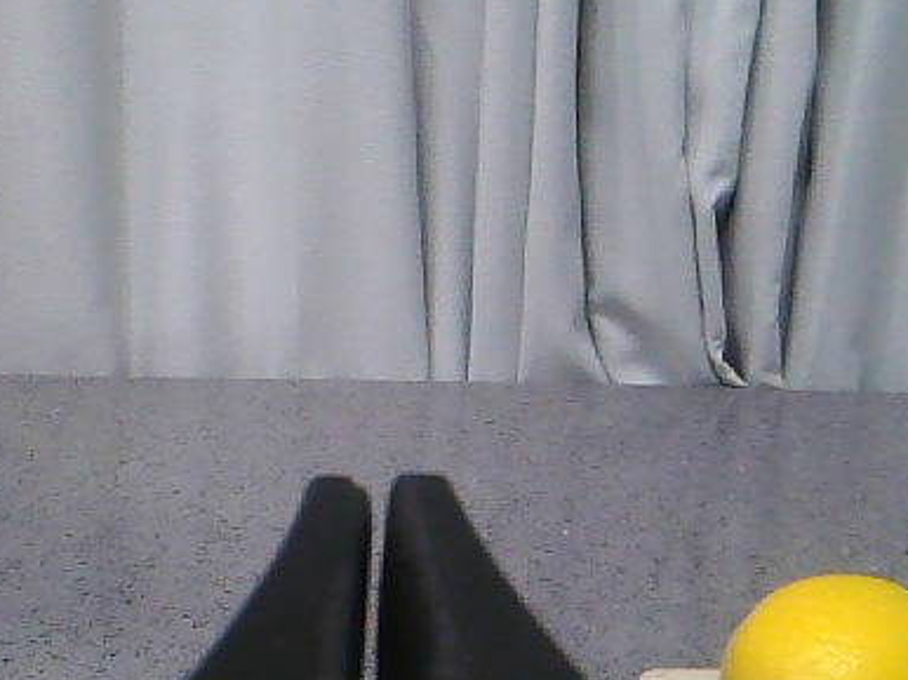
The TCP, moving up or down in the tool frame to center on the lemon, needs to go 171 mm down.
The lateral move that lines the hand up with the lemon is 140 mm right.
